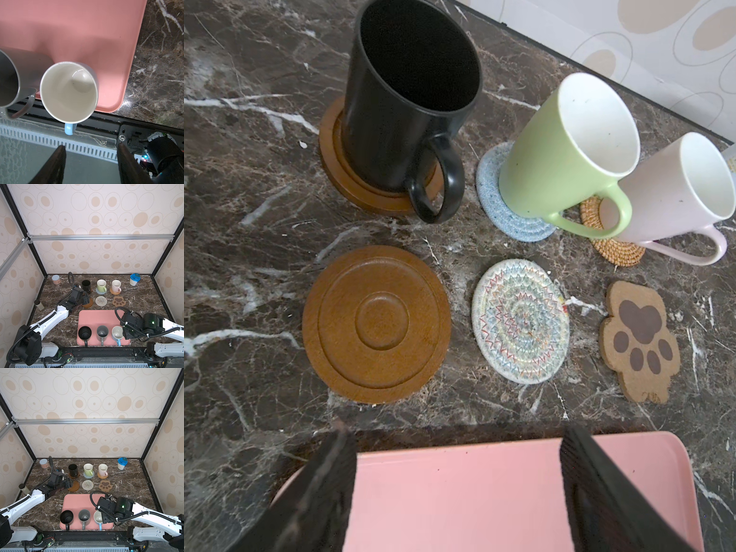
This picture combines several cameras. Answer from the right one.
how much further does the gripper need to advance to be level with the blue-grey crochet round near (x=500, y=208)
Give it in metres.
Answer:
approximately 0.242 m
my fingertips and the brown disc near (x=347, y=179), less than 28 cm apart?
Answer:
yes
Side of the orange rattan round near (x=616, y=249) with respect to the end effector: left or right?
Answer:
right
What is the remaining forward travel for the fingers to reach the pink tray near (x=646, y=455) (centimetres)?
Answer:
approximately 14.1 cm
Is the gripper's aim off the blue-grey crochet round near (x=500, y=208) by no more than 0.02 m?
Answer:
no
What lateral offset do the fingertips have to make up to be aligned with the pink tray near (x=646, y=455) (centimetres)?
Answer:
right: 18.8 cm
